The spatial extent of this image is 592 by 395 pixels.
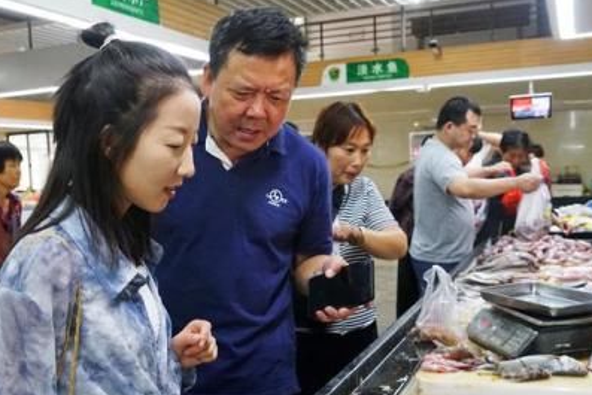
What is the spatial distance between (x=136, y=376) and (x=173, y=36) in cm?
522

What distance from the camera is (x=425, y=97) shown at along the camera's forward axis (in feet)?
43.4

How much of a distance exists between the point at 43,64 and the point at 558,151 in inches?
371

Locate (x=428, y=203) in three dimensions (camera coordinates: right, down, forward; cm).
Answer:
(93, 4, 430)

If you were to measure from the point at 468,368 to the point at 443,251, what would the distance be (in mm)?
2355

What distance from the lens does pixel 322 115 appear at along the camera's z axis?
291cm

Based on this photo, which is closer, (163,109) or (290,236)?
(163,109)

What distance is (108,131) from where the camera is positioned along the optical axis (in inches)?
46.0

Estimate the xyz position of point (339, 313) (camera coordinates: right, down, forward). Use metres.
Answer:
(0.13, 0.36, 1.87)

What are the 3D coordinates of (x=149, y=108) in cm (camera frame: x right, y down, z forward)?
(-27, -16, 118)

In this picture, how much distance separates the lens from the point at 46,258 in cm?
105

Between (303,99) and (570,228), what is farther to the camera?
(303,99)

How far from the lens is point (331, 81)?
10640 millimetres

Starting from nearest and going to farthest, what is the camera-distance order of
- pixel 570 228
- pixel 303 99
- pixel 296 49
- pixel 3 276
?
pixel 3 276
pixel 296 49
pixel 570 228
pixel 303 99

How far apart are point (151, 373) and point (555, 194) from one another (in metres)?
12.0

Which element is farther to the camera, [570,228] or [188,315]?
[570,228]

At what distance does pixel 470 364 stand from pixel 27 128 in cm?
1525

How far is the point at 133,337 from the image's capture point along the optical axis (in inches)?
44.6

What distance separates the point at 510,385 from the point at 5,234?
371 cm

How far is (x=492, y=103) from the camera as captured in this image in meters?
12.5

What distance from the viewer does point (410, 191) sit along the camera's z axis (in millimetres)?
5147

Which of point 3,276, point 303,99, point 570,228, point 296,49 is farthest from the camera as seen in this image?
point 303,99

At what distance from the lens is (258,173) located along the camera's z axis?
1.83m
